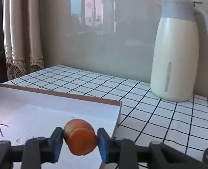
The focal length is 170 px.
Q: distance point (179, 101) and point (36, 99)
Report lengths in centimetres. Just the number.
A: 36.8
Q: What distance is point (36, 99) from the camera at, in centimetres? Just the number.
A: 36.7
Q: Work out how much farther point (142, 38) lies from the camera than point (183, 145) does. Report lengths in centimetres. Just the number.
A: 27.2
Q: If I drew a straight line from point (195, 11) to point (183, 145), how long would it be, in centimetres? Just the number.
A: 32.3
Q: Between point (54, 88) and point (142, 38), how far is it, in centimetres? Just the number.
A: 32.7
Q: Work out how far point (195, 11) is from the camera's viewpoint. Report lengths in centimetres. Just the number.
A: 35.8
